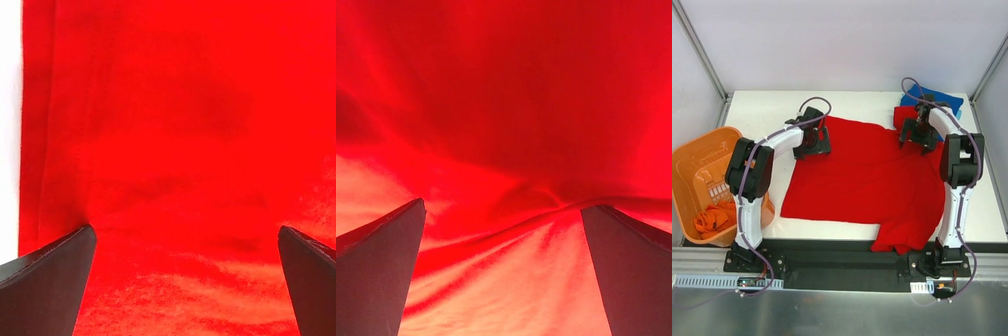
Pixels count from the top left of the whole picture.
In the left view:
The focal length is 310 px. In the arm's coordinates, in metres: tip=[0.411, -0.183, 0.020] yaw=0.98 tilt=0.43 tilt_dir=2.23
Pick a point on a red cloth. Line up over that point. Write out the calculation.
Red cloth: pixel (193, 159)
Spot straight below the gripper: (176, 233)
Offset right in the picture ≈ 0.008 m
Offset up in the picture ≈ 0.037 m
Picture right, in the arm's axes = (cos(yaw), sin(yaw)) = (cos(0.98), sin(0.98)) = (0.557, 0.830)
Picture up, in the arm's axes = (-sin(yaw), cos(yaw)) = (-0.830, 0.557)
Move = offset right × picture right + offset up × picture up = 0.008 × (0.557, 0.830) + 0.037 × (-0.830, 0.557) = (-0.026, 0.027) m
Target = tip + move = (0.411, -0.183) + (-0.026, 0.027) = (0.385, -0.156) m
Length of the move = √((-0.026)² + 0.027²) = 0.037 m
Already lined up (within 0.02 m)? 0.037 ≥ 0.02, so no
